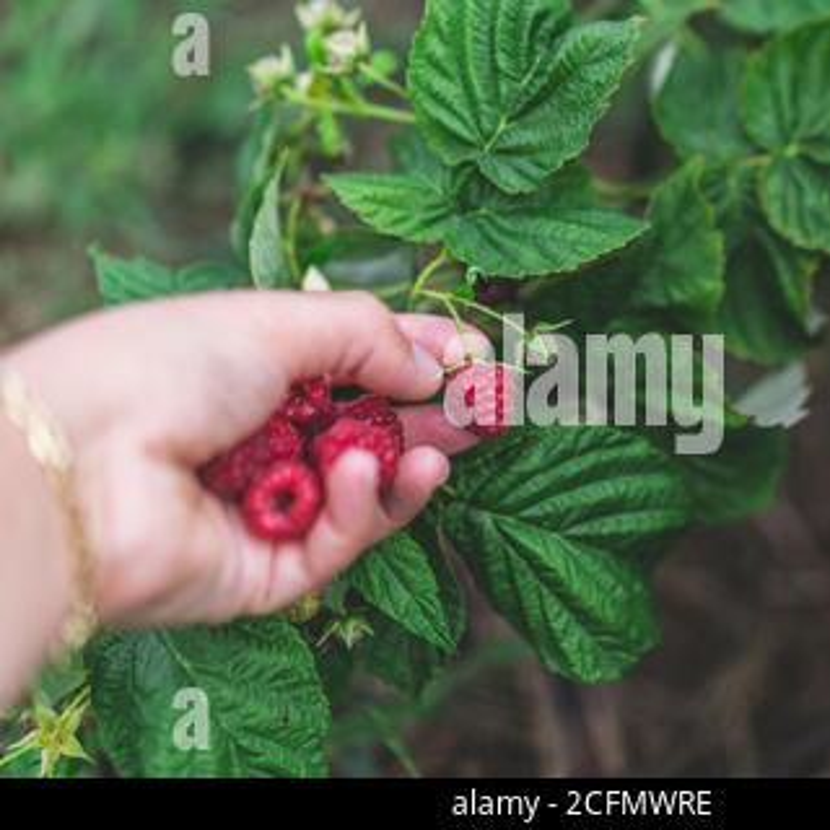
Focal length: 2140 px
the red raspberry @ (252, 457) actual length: 0.020 m.
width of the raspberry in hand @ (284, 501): 0.017 m.
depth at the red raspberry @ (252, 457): 0.416 m.
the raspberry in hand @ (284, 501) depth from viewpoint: 0.413 m.
